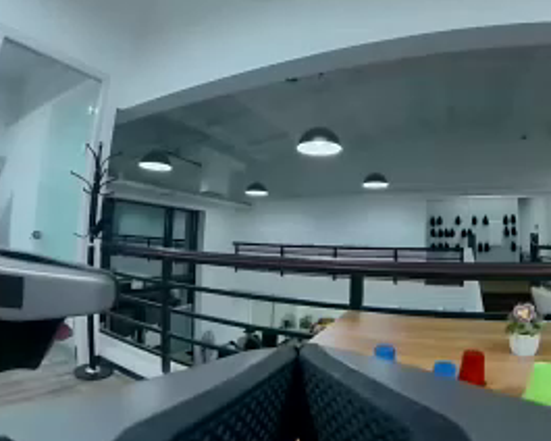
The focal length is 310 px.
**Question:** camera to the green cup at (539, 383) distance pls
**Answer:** Around 0.46 meters.

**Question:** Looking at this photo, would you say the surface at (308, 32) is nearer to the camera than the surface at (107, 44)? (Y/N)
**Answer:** Y.

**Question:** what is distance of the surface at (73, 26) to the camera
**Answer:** Around 2.09 meters.

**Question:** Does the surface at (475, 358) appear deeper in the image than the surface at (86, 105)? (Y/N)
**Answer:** N.

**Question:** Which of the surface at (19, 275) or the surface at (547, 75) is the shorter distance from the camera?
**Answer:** The surface at (19, 275).

